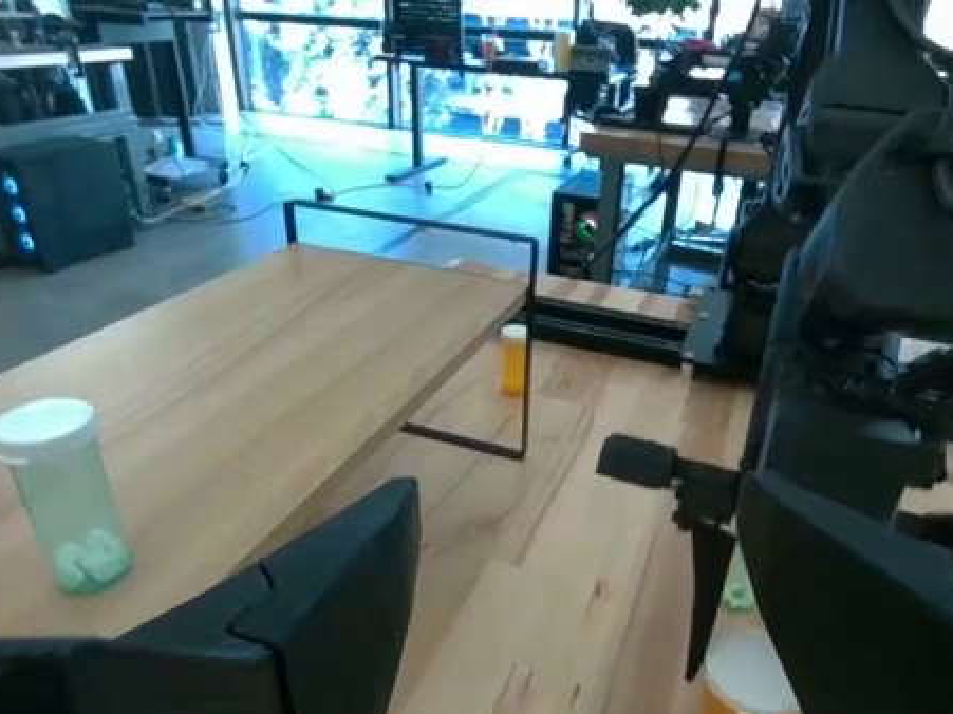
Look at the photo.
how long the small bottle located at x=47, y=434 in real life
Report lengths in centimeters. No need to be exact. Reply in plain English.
Physically, the small bottle located at x=47, y=434 is about 7cm in length.
